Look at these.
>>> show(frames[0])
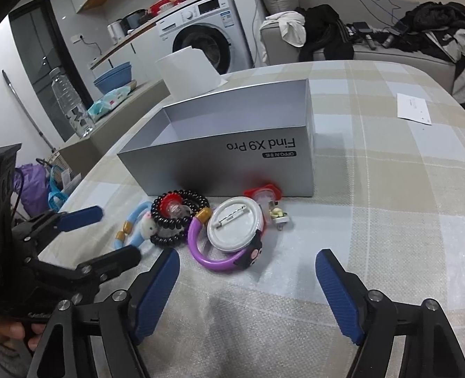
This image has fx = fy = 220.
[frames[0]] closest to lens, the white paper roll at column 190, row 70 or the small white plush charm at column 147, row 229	The small white plush charm.
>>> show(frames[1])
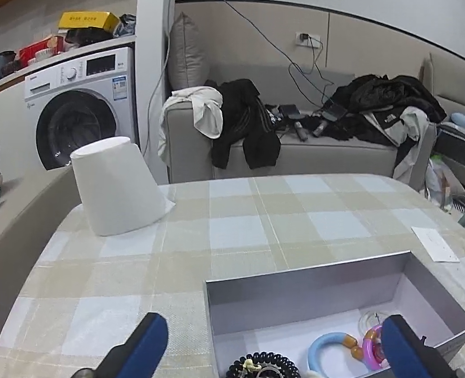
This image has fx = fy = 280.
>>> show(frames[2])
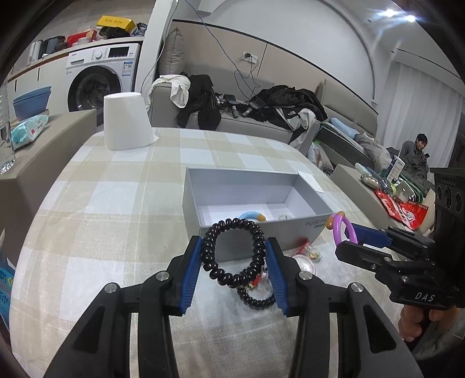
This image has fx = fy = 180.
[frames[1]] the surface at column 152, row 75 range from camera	1.199 m.
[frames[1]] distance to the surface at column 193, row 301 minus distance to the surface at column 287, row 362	0.083 m.
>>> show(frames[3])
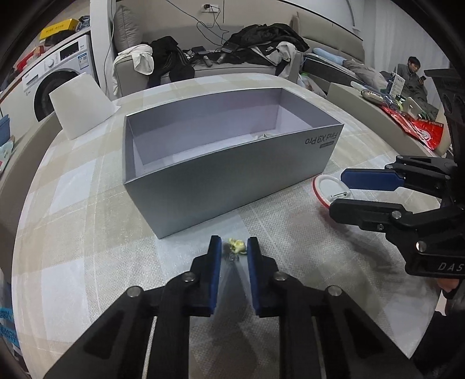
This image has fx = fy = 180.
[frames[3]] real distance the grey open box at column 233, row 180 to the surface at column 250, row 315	0.091 m.
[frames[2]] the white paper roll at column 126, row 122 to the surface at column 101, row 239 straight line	0.259 m.
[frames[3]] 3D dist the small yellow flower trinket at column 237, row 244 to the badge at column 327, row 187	0.084 m.
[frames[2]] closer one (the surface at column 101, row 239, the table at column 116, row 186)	The surface at column 101, row 239.
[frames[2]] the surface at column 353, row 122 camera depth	2.152 m.
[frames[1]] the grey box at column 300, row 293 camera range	0.201 m.
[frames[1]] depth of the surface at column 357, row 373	0.162 m.
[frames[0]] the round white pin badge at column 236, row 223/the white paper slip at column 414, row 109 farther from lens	The white paper slip.
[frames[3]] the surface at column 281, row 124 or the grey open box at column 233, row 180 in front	The grey open box at column 233, row 180.
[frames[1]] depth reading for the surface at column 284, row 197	0.459 m.
